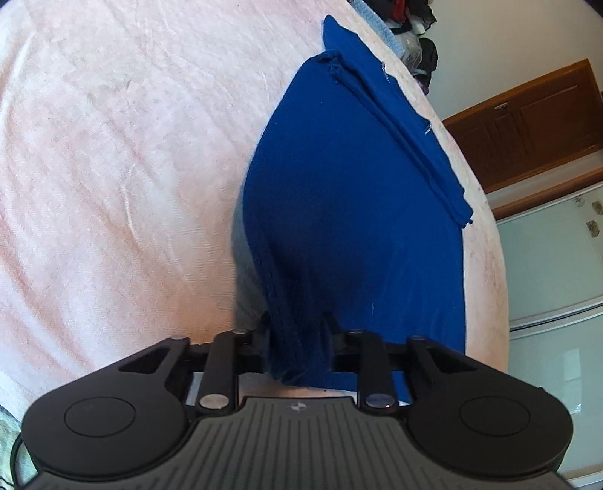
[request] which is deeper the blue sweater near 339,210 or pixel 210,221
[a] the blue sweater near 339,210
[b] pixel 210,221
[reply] a
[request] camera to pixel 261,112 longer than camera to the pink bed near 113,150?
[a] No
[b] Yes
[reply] b
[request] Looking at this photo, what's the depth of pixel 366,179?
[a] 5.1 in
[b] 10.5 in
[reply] b
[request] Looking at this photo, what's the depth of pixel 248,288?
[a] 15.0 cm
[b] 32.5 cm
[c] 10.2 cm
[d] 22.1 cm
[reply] a
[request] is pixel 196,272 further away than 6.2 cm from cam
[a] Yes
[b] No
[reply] a
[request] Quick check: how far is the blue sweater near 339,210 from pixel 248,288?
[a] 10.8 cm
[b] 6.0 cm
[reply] a
